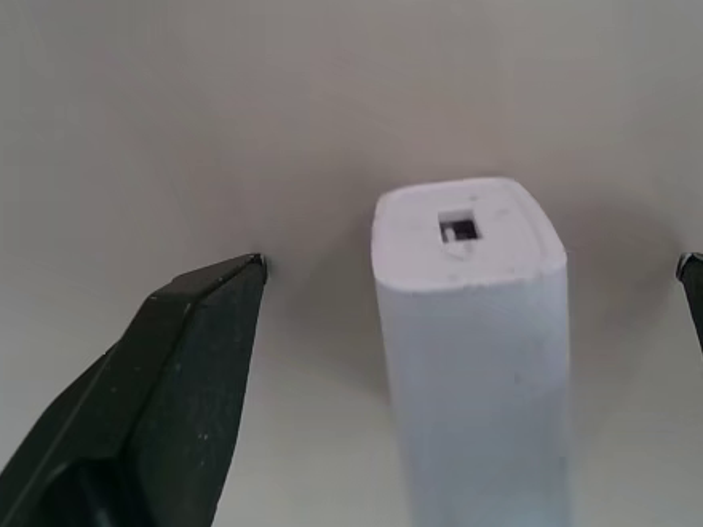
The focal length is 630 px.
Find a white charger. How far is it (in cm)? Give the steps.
Position in the image: (470, 275)
Opposite edges: (392, 395), (568, 371)
Span in the image = sqrt((568 - 392)**2 + (395 - 371)**2) = 178 px
Physical span ~ 2.4 cm
Distance from the camera = focal length * physical span / span in the image = 630 * 2.4 / 178 = 8.5 cm
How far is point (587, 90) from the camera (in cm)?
9.9
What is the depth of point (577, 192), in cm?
10.5
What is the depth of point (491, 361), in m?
0.082
